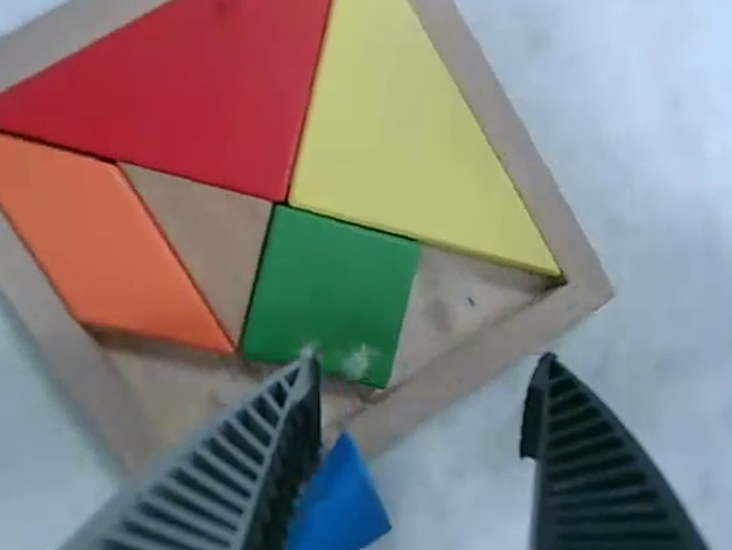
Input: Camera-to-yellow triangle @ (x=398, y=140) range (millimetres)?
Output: Around 158 mm
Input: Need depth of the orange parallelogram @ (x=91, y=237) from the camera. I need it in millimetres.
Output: Around 148 mm
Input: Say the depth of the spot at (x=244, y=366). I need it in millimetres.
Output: Around 160 mm
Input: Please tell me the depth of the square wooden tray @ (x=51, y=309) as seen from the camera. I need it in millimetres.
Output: Around 148 mm
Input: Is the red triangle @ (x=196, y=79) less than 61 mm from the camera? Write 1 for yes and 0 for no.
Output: 0
